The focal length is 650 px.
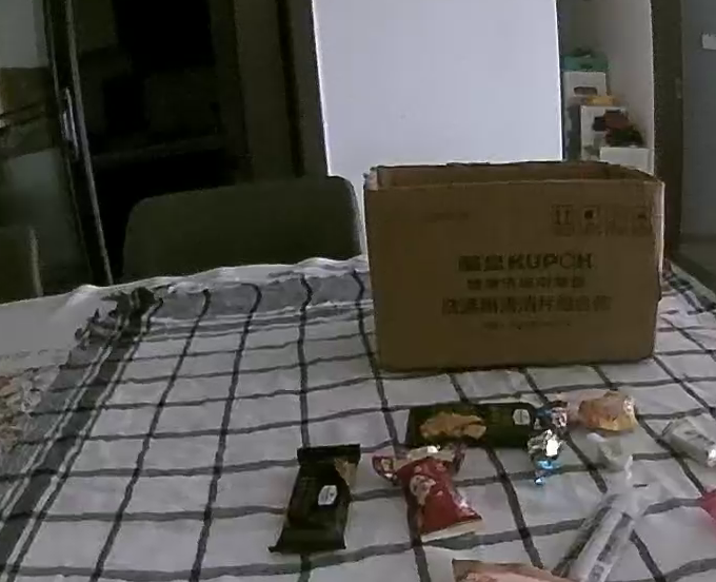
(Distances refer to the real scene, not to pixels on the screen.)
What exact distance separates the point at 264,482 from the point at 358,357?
193 millimetres

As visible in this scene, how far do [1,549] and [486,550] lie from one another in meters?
0.294

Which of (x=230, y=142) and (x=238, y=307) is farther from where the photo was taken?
(x=230, y=142)

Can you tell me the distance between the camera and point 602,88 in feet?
13.115

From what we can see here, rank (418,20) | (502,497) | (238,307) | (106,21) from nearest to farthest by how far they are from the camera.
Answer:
(502,497) < (238,307) < (418,20) < (106,21)

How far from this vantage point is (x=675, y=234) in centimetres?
337.8

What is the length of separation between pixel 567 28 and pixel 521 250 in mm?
4564

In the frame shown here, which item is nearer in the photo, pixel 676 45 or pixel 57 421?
pixel 57 421

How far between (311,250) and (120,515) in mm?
600

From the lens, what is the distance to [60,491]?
39.6cm

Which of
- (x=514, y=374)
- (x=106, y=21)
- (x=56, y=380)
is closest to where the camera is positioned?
(x=514, y=374)

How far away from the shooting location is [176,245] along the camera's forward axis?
0.951 m

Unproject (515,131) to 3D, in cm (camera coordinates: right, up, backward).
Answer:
(38.8, 41.2, -157.1)

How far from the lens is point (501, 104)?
1.552 m

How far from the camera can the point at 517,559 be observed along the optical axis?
0.297 m

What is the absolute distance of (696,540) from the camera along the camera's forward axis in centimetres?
29.1

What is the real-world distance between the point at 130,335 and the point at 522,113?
3.930 feet

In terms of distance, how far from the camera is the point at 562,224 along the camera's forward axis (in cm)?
46.3

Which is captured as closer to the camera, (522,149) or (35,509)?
(35,509)

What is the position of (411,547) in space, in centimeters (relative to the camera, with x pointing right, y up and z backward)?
(2.7, -13.2, -31.5)

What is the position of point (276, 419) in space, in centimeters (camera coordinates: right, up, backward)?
(-6.0, -9.3, -46.8)

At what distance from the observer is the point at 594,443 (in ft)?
1.270

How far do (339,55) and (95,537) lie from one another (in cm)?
138.5
